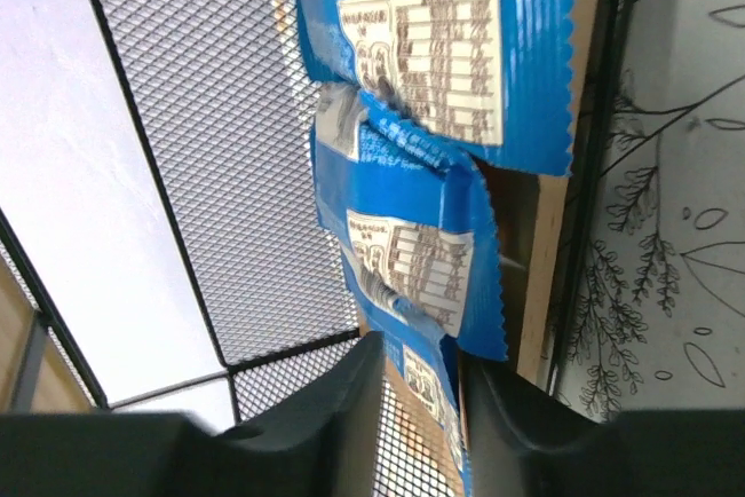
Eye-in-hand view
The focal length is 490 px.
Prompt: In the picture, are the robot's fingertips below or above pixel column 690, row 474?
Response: above

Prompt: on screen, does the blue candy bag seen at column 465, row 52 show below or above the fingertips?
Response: above

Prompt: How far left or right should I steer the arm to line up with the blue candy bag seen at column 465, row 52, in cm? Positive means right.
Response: 0.7

